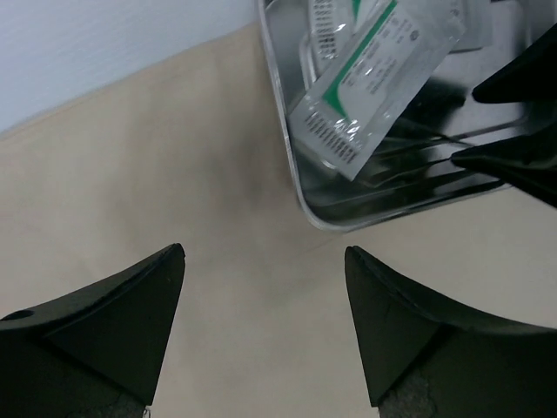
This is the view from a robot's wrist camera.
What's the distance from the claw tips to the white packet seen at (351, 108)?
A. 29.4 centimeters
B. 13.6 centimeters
B
